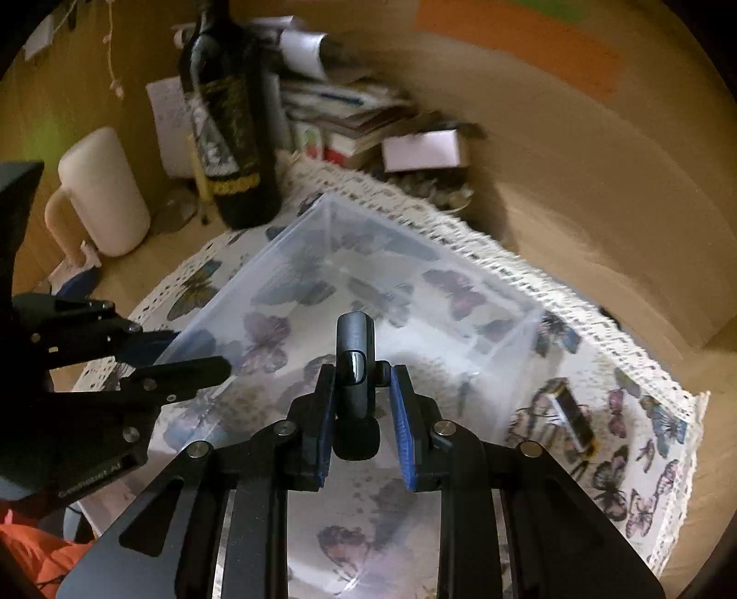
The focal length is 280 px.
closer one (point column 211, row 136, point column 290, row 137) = Point column 211, row 136
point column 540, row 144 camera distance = 8.3 in
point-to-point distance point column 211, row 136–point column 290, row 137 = 3.3 in
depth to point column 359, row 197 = 10.1 in
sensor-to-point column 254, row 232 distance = 10.3 in
